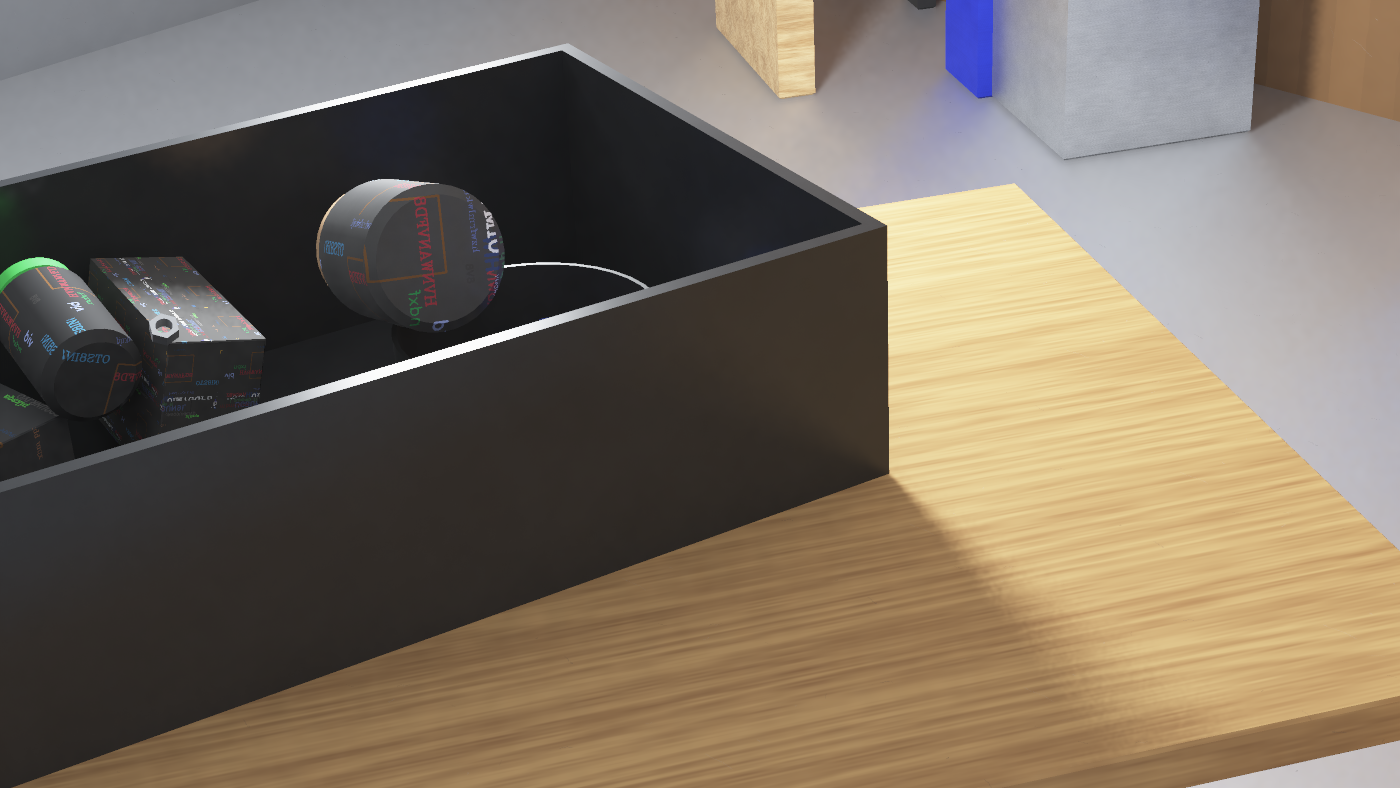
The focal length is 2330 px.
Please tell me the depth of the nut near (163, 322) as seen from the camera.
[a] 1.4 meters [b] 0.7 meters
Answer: a
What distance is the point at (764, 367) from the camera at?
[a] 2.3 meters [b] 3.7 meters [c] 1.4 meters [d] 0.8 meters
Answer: c
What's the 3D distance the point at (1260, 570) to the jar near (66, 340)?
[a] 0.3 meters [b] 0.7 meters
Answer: b
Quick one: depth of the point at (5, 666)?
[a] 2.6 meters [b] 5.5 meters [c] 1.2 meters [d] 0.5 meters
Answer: c
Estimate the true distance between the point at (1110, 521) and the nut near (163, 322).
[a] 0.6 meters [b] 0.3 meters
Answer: a
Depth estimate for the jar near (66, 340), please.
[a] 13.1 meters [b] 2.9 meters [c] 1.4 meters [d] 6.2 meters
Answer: c
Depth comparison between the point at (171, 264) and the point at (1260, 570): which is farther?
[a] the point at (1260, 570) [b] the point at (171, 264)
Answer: b
